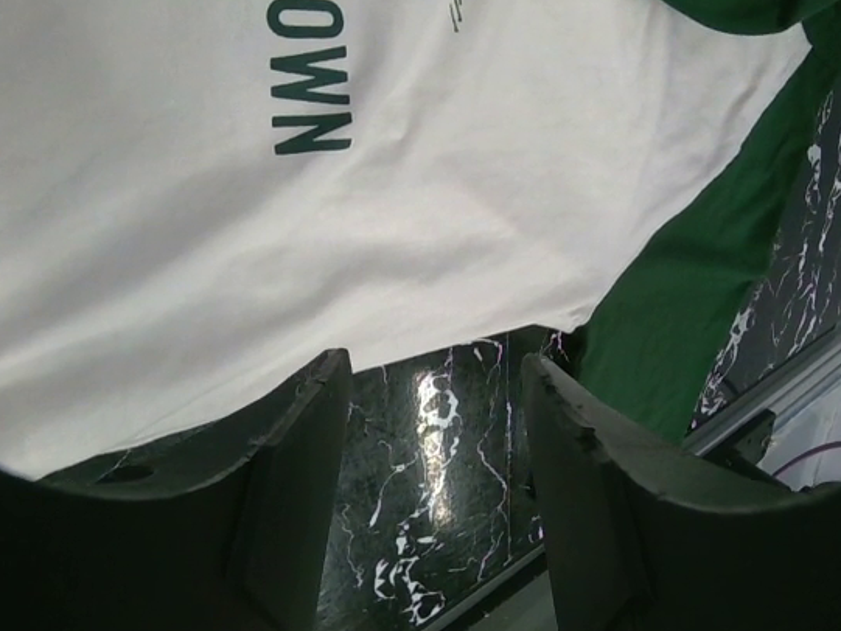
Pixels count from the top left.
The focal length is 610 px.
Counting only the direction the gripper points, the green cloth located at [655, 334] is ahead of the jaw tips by 183 millimeters.
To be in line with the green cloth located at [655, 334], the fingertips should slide 158 millimeters to the right.
